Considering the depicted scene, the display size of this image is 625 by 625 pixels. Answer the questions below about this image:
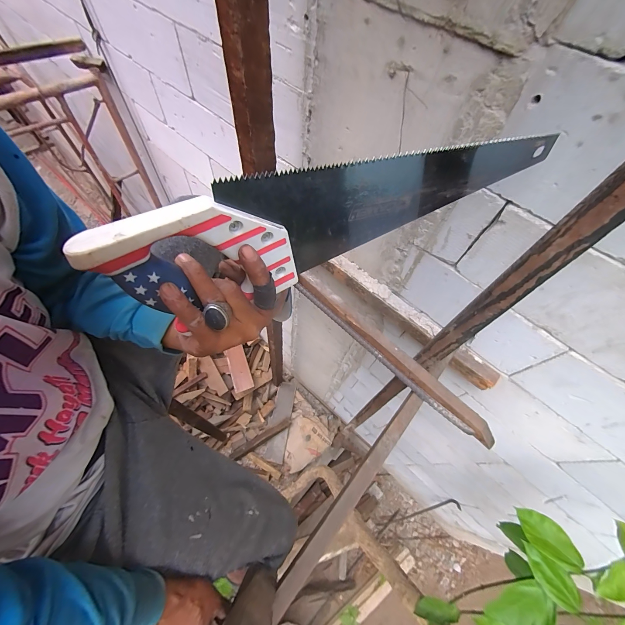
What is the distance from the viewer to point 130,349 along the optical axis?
1.376 feet

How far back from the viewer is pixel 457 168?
1.032 ft

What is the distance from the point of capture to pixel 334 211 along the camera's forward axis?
0.269 m

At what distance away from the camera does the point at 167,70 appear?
0.940m

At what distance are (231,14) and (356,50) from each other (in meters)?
0.224

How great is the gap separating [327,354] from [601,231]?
4.445 ft

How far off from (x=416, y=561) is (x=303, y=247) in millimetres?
2713

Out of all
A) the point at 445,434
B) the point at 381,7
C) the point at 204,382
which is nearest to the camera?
the point at 381,7

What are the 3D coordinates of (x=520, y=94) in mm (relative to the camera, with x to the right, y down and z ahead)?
(318, -333, 421)

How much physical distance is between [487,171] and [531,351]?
529 millimetres

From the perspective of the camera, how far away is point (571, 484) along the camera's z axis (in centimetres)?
84.7

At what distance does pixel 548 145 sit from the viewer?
14.61 inches

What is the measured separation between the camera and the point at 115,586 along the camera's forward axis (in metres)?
0.340

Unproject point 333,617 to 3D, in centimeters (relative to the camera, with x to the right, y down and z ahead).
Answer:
(14.2, 204.2, 184.3)

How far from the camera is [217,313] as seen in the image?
0.755ft

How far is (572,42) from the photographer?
0.358m

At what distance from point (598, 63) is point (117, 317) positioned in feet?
2.230

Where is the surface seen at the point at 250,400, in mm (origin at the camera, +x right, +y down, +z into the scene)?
(-501, 710, 2232)

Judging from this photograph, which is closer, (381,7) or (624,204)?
(624,204)

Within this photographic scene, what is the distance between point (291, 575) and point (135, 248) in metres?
0.624

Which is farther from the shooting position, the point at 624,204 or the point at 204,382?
the point at 204,382

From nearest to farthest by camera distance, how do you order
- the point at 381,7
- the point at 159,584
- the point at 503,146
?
the point at 503,146 → the point at 159,584 → the point at 381,7

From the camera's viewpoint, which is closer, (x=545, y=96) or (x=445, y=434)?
(x=545, y=96)
